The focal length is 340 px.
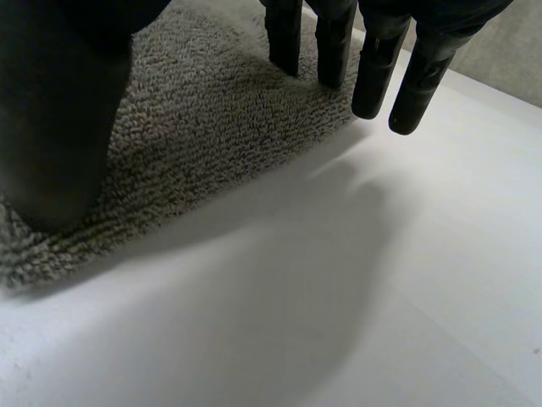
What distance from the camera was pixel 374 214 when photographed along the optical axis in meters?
0.27

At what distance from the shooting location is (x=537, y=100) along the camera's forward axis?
502 millimetres

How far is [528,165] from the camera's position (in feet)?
1.21

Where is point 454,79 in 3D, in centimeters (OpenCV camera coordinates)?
(28.5, -18.5, 50.5)

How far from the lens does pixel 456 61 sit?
557 mm

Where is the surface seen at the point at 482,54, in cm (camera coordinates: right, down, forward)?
(34.4, -23.4, 53.0)

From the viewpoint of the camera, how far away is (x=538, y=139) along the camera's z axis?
0.42 m

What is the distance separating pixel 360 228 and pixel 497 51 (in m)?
0.46

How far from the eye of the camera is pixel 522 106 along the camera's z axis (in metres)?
0.48

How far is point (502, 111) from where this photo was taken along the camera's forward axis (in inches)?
18.01

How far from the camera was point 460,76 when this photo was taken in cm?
52.2

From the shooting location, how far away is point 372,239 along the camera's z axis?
25.6 cm

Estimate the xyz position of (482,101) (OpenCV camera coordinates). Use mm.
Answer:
(300, -139, 463)
